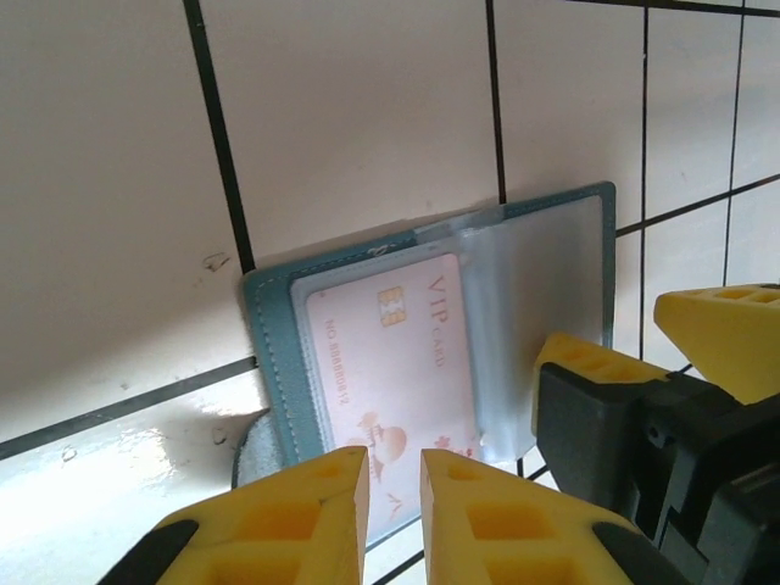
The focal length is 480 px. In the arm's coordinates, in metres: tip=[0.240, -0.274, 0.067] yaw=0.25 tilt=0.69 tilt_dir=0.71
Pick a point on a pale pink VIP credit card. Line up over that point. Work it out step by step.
Pale pink VIP credit card: at (390, 346)
Spot straight below the gripper: (281, 390)
Error right in the image ~ 0.035 m
Error up in the image ~ 0.008 m
Image right, in the arm's axes = (cos(yaw), sin(yaw)) = (cos(0.25), sin(0.25)) = (0.969, 0.247)
Image up, in the arm's axes = (-sin(yaw), cos(yaw)) = (-0.247, 0.969)
Move = error right * image right + error up * image up = 0.035 * (0.969, 0.247) + 0.008 * (-0.247, 0.969) = (0.032, 0.016) m
Target = tip + move = (0.240, -0.274) + (0.032, 0.016) = (0.272, -0.258) m
Length of the move = sqrt(0.032**2 + 0.016**2) = 0.036 m
Already lined up (within 0.02 m)? 0.036 >= 0.02, so no
